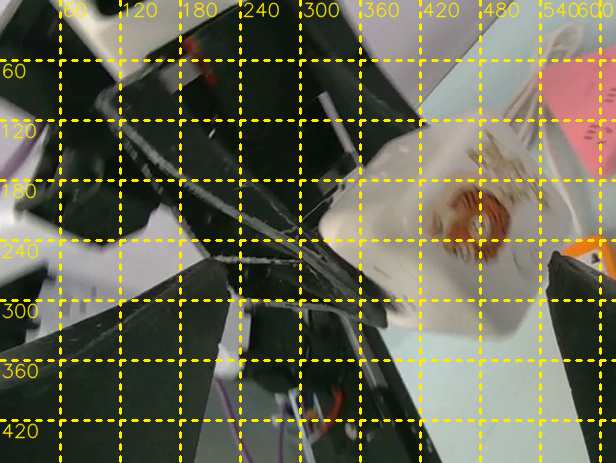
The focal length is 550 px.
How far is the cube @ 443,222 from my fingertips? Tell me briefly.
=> That's about 2.0 cm.
